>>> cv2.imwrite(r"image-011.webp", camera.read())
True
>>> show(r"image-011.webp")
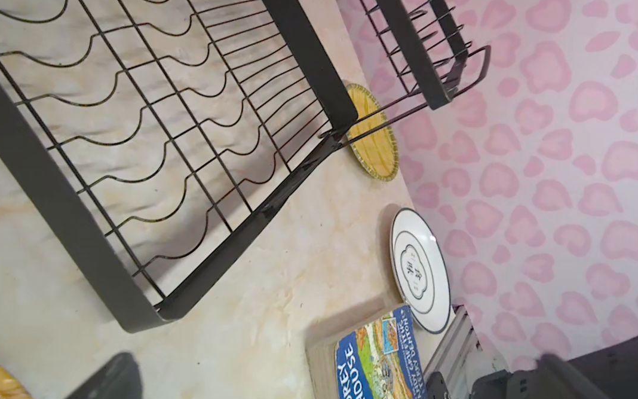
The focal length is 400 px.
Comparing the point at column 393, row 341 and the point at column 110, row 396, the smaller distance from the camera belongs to the point at column 110, row 396.
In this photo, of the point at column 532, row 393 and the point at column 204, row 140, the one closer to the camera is the point at column 532, row 393.
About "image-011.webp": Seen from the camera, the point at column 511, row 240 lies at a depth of 31.2 inches.
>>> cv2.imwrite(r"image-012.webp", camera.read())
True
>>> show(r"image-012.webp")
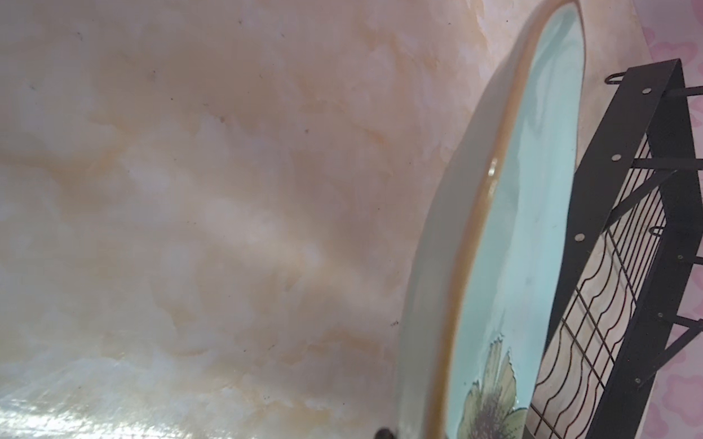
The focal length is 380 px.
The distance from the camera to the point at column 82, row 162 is 7.2 inches.
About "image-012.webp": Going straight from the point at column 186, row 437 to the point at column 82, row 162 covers 5.4 inches.
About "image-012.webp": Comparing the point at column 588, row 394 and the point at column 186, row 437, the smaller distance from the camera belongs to the point at column 186, row 437.
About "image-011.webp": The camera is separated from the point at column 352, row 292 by 22.5 inches.
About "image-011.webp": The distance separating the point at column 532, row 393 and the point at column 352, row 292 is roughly 18.7 inches.
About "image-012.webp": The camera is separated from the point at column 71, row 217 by 7.2 inches.
